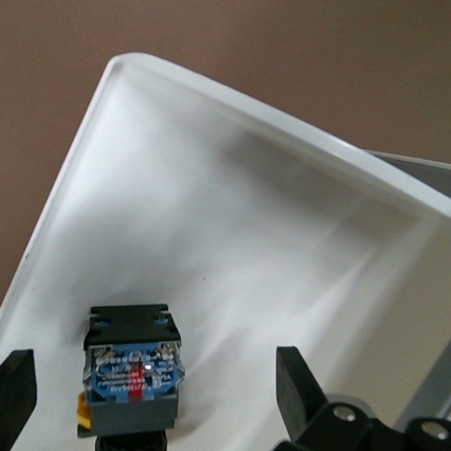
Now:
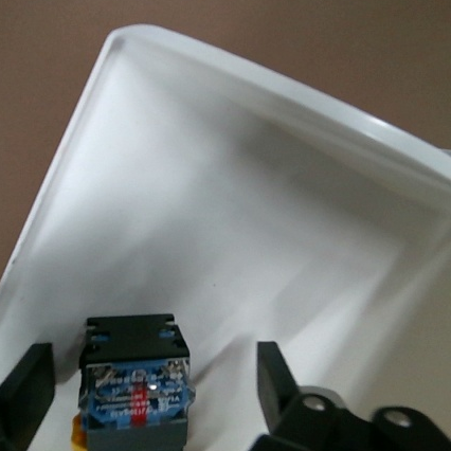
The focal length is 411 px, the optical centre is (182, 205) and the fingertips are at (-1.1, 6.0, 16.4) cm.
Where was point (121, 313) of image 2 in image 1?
[121, 303]
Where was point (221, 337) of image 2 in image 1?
[213, 324]
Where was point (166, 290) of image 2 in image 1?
[162, 283]
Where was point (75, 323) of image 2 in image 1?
[81, 311]
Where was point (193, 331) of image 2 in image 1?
[185, 319]
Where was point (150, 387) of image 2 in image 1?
[145, 367]
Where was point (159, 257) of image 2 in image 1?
[157, 254]
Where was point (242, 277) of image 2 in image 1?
[230, 272]
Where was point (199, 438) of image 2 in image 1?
[192, 415]
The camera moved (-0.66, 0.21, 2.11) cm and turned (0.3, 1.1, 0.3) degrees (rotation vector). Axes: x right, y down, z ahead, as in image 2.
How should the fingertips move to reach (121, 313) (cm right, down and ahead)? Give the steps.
Same point in image 1: (121, 303)
Lens distortion: small
With the camera's turn undone = (121, 303) rotated by (-0.3, -1.1, -0.3) degrees = (113, 306)
Parallax in x = 113 − 121 = -8 px, too small to triangulate
Depth by eye ≈ 15.2 cm
Right of the camera = (x − centre x) × depth ÷ focal length = (121 − 182) × 15.2 ÷ 411 = -2.3 cm
Down from the camera = (y − centre y) × depth ÷ focal length = (313 − 205) × 15.2 ÷ 411 = 4.0 cm
From the fingertips = (right, down, depth) − fingertips = (-2.3, 4.0, 15.2) − (-1.1, 6.0, 16.4) = (-1.2, -2.0, -1.2) cm
Between the fingers? no
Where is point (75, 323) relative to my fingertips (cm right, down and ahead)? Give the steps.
Same point in image 1: (81, 311)
Lens distortion: small
With the camera's turn undone = (81, 311) rotated by (-0.3, -1.1, -0.3) degrees = (73, 314)
Parallax in y = 314 − 323 = -9 px, too small to triangulate
Depth by eye ≈ 14.8 cm
Right of the camera = (x − centre x) × depth ÷ focal length = (75 − 182) × 14.8 ÷ 411 = -3.9 cm
Down from the camera = (y − centre y) × depth ÷ focal length = (323 − 205) × 14.8 ÷ 411 = 4.2 cm
From the fingertips = (right, down, depth) − fingertips = (-3.9, 4.2, 14.8) − (-1.1, 6.0, 16.4) = (-2.8, -1.8, -1.6) cm
Between the fingers? no
